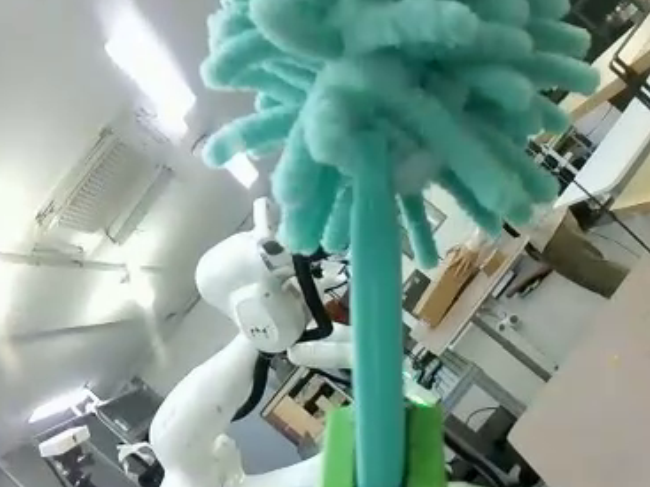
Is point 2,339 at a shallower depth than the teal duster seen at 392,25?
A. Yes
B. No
B.
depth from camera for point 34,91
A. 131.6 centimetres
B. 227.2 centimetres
B.
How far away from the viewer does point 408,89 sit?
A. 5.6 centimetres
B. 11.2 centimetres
B.
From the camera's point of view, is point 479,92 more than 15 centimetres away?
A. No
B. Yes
A.
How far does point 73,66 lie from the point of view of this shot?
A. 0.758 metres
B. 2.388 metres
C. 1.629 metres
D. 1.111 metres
B.
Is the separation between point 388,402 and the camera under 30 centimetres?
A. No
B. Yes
B.
